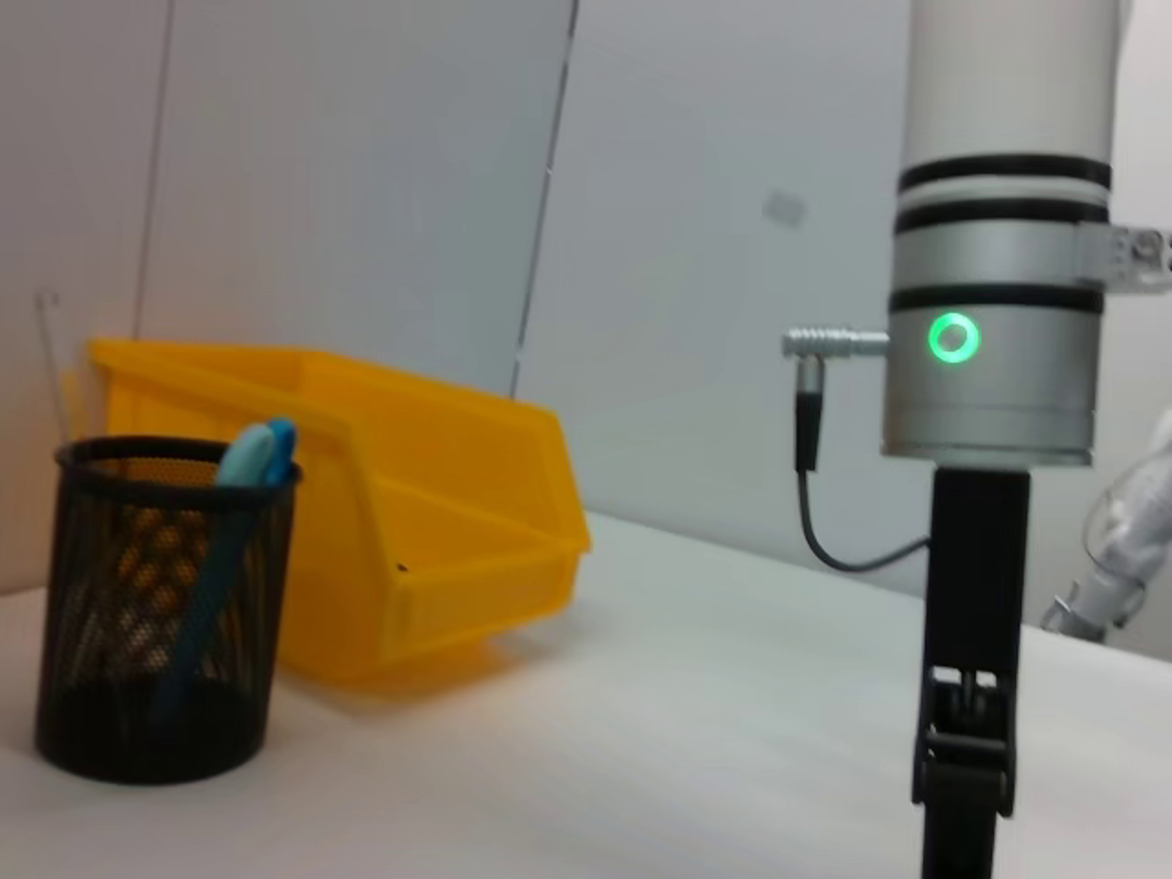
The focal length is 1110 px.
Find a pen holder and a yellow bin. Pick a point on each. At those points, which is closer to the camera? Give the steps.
Pen holder: pixel (163, 621), depth ≈ 37.3 cm
Yellow bin: pixel (422, 530), depth ≈ 59.6 cm
Comparison: 37.3 < 59.6
Closer: pen holder
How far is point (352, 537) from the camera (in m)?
0.455
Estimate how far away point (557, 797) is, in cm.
42.0
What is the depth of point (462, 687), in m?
0.509
